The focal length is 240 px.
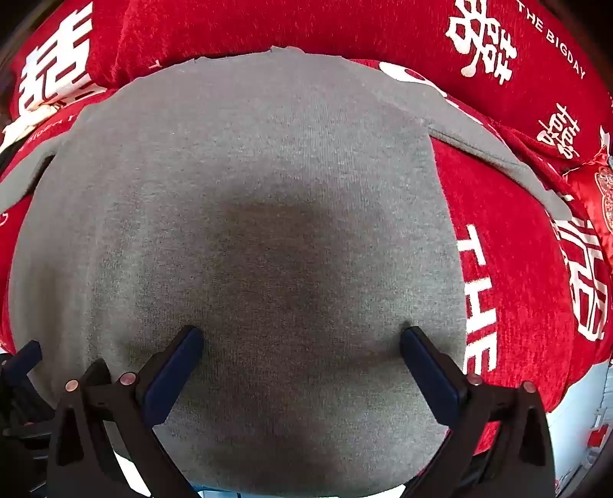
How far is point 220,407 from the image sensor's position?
0.09 metres

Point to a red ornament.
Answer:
[602,184]

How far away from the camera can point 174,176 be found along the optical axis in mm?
134

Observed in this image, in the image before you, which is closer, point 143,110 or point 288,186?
point 288,186

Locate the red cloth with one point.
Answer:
[517,287]

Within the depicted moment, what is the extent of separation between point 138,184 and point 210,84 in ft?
0.51

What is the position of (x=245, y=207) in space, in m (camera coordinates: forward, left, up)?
(0.128, 0.031, 0.030)

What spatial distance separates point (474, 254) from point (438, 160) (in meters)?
0.09

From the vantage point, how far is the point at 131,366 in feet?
0.31

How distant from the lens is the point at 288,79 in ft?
0.64

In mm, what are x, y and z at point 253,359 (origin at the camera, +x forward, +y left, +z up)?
(102, 22, -46)

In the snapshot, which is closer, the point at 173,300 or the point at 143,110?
the point at 173,300

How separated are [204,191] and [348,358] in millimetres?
123

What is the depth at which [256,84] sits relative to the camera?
0.19 m

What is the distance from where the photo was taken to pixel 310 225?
12.6 centimetres

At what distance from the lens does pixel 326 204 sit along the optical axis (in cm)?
13.1

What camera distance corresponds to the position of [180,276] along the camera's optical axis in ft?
0.37

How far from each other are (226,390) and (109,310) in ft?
0.28

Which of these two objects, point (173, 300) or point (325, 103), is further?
point (325, 103)
